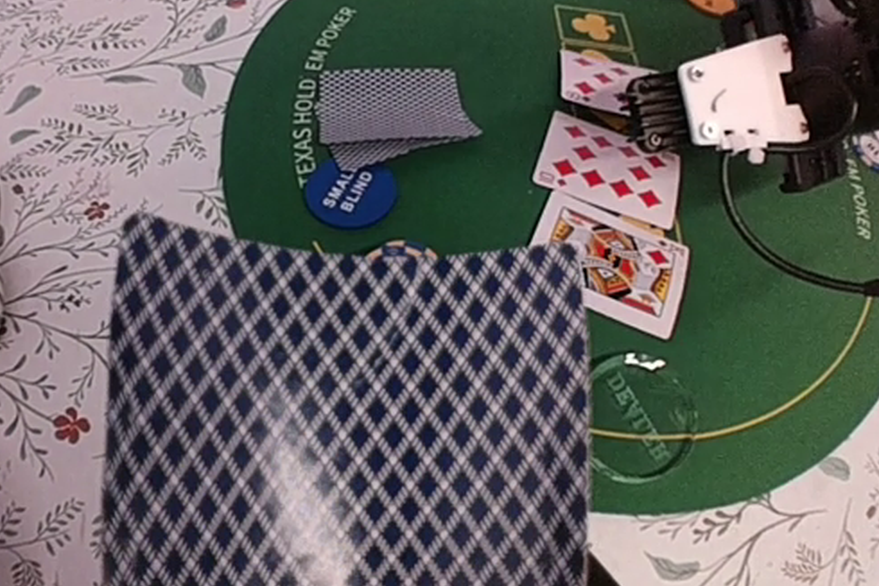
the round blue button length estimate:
5 cm
